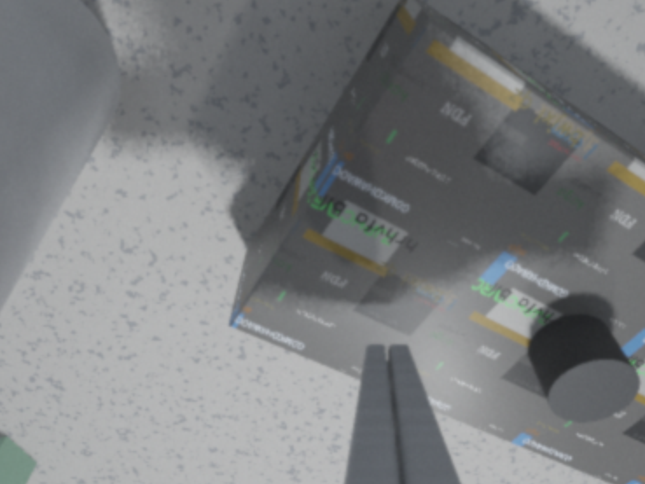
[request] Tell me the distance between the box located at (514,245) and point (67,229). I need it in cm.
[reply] approximately 14.0 centimeters
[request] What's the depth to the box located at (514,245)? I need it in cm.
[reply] approximately 13.4 centimeters
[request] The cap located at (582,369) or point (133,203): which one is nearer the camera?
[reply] the cap located at (582,369)
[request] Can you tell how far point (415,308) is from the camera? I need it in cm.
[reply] approximately 14.6 centimeters
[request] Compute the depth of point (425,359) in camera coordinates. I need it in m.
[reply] approximately 0.156 meters
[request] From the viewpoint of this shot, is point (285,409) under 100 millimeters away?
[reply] no
